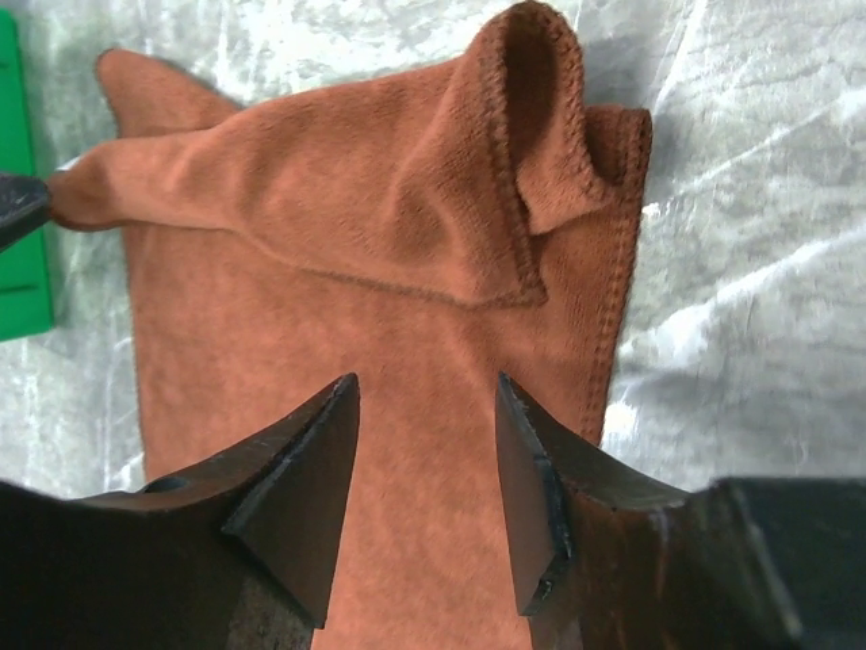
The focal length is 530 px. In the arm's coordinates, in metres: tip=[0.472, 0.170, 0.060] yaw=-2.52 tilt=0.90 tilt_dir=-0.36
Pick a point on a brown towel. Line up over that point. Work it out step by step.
Brown towel: pixel (422, 230)
Where the gripper would land: (500, 359)
Gap right in the picture ≈ -0.012 m
Gap up in the picture ≈ 0.043 m
Picture right, in the arm's axes = (cos(yaw), sin(yaw)) = (cos(-2.52), sin(-2.52)) = (-0.813, -0.582)
Picture up, in the arm's axes = (-sin(yaw), cos(yaw)) = (0.582, -0.813)
Move = gap right × picture right + gap up × picture up = -0.012 × (-0.813, -0.582) + 0.043 × (0.582, -0.813) = (0.035, -0.028) m
Target = tip + move = (0.472, 0.170) + (0.035, -0.028) = (0.507, 0.142) m
Distance to move = √(0.035² + (-0.028)²) = 0.045 m
Lined up before the move (within 0.02 m)? 0.045 ≥ 0.02, so no
